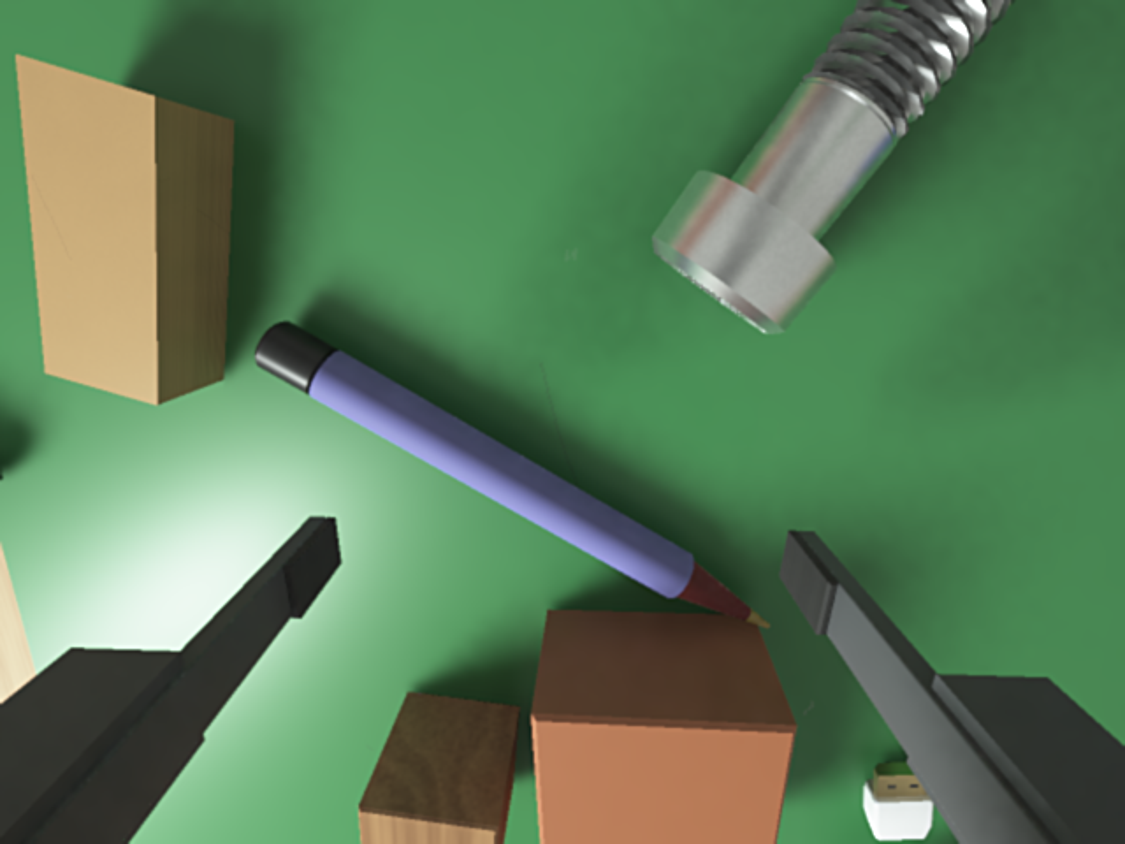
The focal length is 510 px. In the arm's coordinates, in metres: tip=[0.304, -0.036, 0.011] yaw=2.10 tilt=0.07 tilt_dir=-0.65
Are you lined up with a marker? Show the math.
Marker: pixel (489, 466)
Going straight down, the gripper lands at: (571, 471)
Gap right in the picture: about -0.019 m
Gap up in the picture: about 0.005 m
Picture right, in the arm's axes = (cos(yaw), sin(yaw)) = (cos(2.10), sin(2.10)) = (-0.505, 0.863)
Picture up, in the arm's axes = (-sin(yaw), cos(yaw)) = (-0.863, -0.505)
Move = gap right * picture right + gap up * picture up = -0.019 * (-0.505, 0.863) + 0.005 * (-0.863, -0.505) = (0.005, -0.019) m
New position = tip + move = (0.304, -0.036) + (0.005, -0.019) = (0.309, -0.055) m
Distance to move = sqrt(0.005^2 + (-0.019)^2) = 0.01965 m
Lined up (within 0.02 m)? 0.01965 < 0.02, so yes
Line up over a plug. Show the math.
Plug: pixel (897, 802)
Going straight down, the gripper lands at: (571, 471)
Gap right in the picture: about 0.102 m
Gap up in the picture: about -0.099 m
Picture right, in the arm's axes = (cos(yaw), sin(yaw)) = (cos(2.10), sin(2.10)) = (-0.505, 0.863)
Picture up, in the arm's axes = (-sin(yaw), cos(yaw)) = (-0.863, -0.505)
Move = gap right * picture right + gap up * picture up = 0.102 * (-0.505, 0.863) + (-0.099) * (-0.863, -0.505) = (0.034, 0.138) m
New position = tip + move = (0.304, -0.036) + (0.034, 0.138) = (0.338, 0.102) m
Distance to move = sqrt(0.034^2 + 0.138^2) = 0.142 m
Lined up before moving (within 0.02 m)? 0.142 >= 0.02, so no
